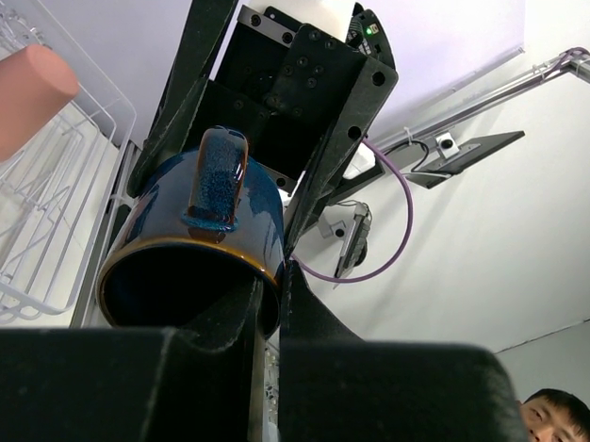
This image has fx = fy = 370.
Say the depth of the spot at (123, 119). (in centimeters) 73.5 cm
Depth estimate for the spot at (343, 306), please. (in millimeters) 1548 mm
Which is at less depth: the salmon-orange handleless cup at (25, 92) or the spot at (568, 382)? The salmon-orange handleless cup at (25, 92)
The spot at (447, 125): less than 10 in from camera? No
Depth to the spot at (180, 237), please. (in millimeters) 105 mm
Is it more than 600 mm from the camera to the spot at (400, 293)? Yes
